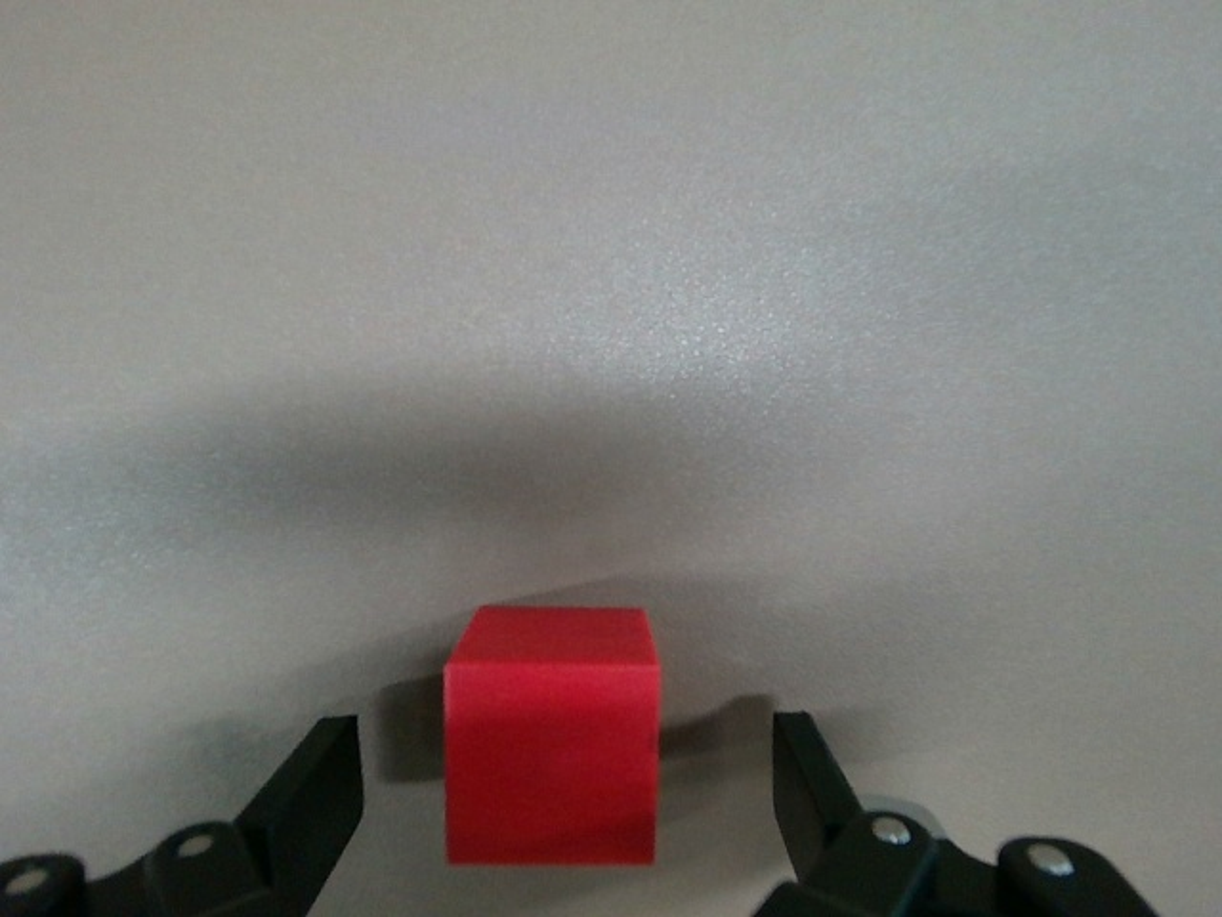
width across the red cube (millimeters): 36
